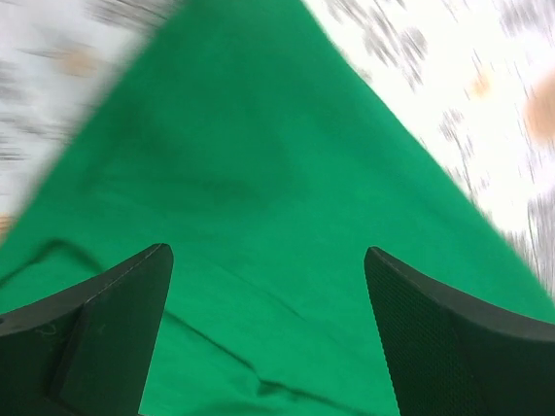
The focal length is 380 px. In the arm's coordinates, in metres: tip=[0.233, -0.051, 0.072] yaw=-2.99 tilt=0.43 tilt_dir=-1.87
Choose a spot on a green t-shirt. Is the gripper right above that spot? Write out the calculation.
Green t-shirt: at (240, 150)
Going straight down, the gripper lands at: (244, 189)
Error right in the picture ≈ -0.002 m
Error up in the picture ≈ 0.022 m
Picture right, in the arm's axes = (cos(yaw), sin(yaw)) = (cos(-2.99), sin(-2.99)) = (-0.989, -0.151)
Picture up, in the arm's axes = (-sin(yaw), cos(yaw)) = (0.151, -0.989)
Move = error right * picture right + error up * picture up = -0.002 * (-0.989, -0.151) + 0.022 * (0.151, -0.989) = (0.005, -0.021) m
New position = tip + move = (0.233, -0.051) + (0.005, -0.021) = (0.238, -0.072) m
Length of the move = sqrt(0.005^2 + (-0.021)^2) = 0.022 m
Lined up (within 0.02 m)? 0.022 >= 0.02, so no
